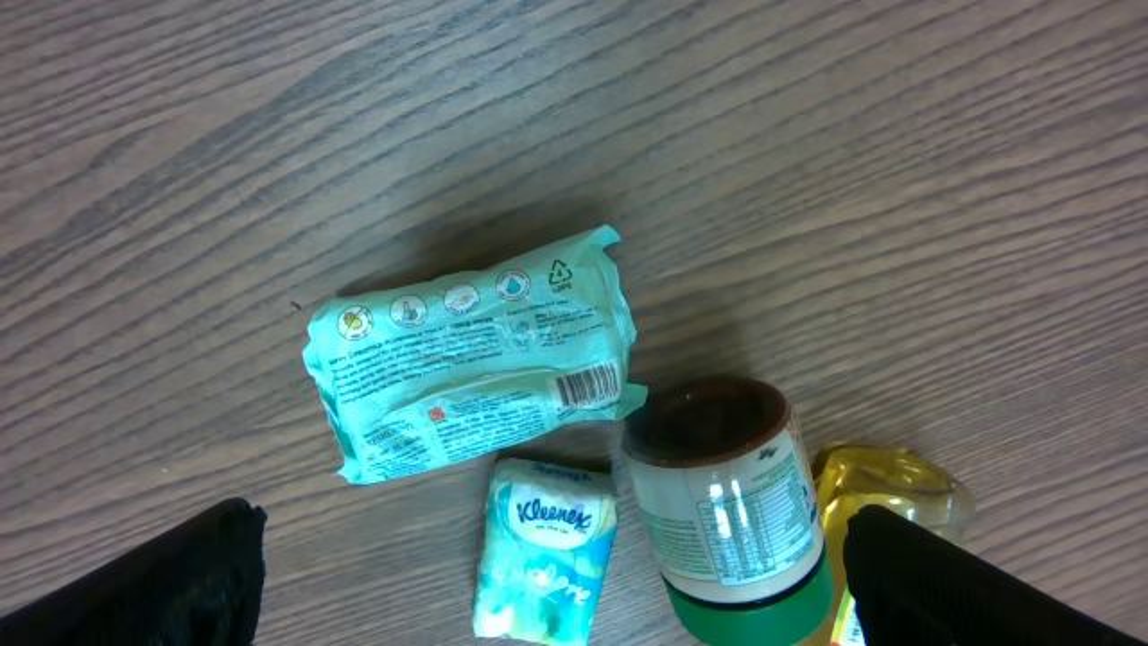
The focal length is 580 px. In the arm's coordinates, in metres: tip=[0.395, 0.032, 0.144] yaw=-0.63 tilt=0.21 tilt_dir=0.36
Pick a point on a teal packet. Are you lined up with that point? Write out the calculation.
Teal packet: at (469, 359)
Spot straight below the gripper: (531, 328)
Offset right in the picture ≈ -0.023 m
Offset up in the picture ≈ -0.012 m
Picture right, in the arm's axes = (cos(yaw), sin(yaw)) = (cos(-0.63), sin(-0.63)) = (0.808, -0.589)
Picture up, in the arm's axes = (-sin(yaw), cos(yaw)) = (0.589, 0.808)
Move = offset right × picture right + offset up × picture up = -0.023 × (0.808, -0.589) + (-0.012) × (0.589, 0.808) = (-0.026, 0.004) m
Target = tip + move = (0.395, 0.032) + (-0.026, 0.004) = (0.369, 0.036) m
Distance to move = √((-0.026)² + 0.004²) = 0.026 m
Lined up (within 0.02 m)? 0.026 ≥ 0.02, so no
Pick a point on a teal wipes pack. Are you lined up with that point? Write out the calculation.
Teal wipes pack: at (551, 512)
Spot straight below the gripper: (531, 328)
Offset right in the picture ≈ 0.008 m
Offset up in the picture ≈ -0.075 m
Picture right, in the arm's axes = (cos(yaw), sin(yaw)) = (cos(-0.63), sin(-0.63)) = (0.808, -0.589)
Picture up, in the arm's axes = (-sin(yaw), cos(yaw)) = (0.589, 0.808)
Move = offset right × picture right + offset up × picture up = 0.008 × (0.808, -0.589) + (-0.075) × (0.589, 0.808) = (-0.038, -0.065) m
Target = tip + move = (0.395, 0.032) + (-0.038, -0.065) = (0.357, -0.033) m
Distance to move = √((-0.038)² + (-0.065)²) = 0.075 m
Lined up (within 0.02 m)? 0.075 ≥ 0.02, so no
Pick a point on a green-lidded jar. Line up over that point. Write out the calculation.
Green-lidded jar: at (711, 445)
Spot straight below the gripper: (531, 328)
Offset right in the picture ≈ 0.060 m
Offset up in the picture ≈ -0.035 m
Picture right, in the arm's axes = (cos(yaw), sin(yaw)) = (cos(-0.63), sin(-0.63)) = (0.808, -0.589)
Picture up, in the arm's axes = (-sin(yaw), cos(yaw)) = (0.589, 0.808)
Move = offset right × picture right + offset up × picture up = 0.060 × (0.808, -0.589) + (-0.035) × (0.589, 0.808) = (0.028, -0.064) m
Target = tip + move = (0.395, 0.032) + (0.028, -0.064) = (0.423, -0.032) m
Distance to move = √(0.028² + (-0.064)²) = 0.070 m
Lined up before moving (within 0.02 m)? 0.070 ≥ 0.02, so no
